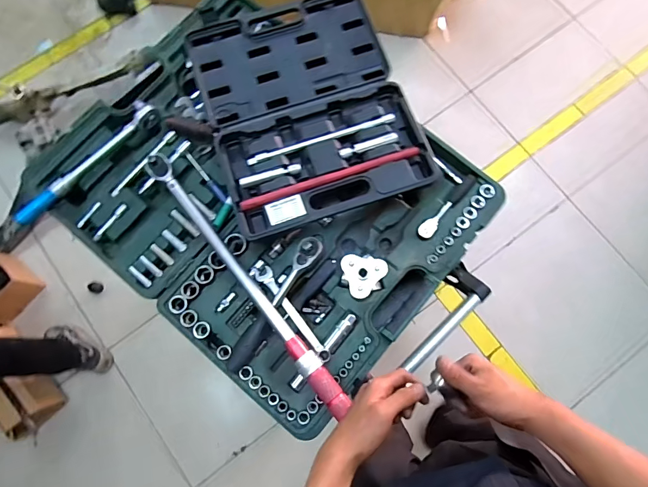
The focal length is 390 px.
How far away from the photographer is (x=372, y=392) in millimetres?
458

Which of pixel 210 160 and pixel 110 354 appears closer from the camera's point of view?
pixel 210 160

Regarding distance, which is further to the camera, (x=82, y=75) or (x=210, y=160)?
(x=82, y=75)

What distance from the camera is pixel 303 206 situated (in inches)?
24.31

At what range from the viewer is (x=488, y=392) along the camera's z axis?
427mm

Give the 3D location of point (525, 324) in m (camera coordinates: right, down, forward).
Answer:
(0.800, 0.323, 1.492)

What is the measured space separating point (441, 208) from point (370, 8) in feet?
4.516

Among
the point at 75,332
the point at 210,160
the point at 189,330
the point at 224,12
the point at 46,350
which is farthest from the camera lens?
the point at 75,332

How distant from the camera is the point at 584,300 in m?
1.474

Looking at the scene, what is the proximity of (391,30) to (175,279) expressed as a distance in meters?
1.578

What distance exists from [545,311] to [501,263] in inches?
9.99

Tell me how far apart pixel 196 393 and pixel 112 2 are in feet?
5.508

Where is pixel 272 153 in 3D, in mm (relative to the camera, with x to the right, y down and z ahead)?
(-82, -144, 650)

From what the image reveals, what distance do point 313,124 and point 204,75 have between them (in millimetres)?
217

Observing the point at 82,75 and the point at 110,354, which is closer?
the point at 110,354

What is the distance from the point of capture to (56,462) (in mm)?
1351

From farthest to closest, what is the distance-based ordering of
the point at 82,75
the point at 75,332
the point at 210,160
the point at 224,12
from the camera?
1. the point at 82,75
2. the point at 75,332
3. the point at 224,12
4. the point at 210,160

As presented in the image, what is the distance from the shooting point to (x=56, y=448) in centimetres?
137.1

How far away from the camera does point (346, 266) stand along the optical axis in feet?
2.131

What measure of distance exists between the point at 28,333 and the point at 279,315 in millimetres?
1417

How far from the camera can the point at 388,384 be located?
0.472 m

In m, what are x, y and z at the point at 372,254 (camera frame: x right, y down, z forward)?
(0.085, 0.020, 0.672)

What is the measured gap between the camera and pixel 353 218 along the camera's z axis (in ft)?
2.214
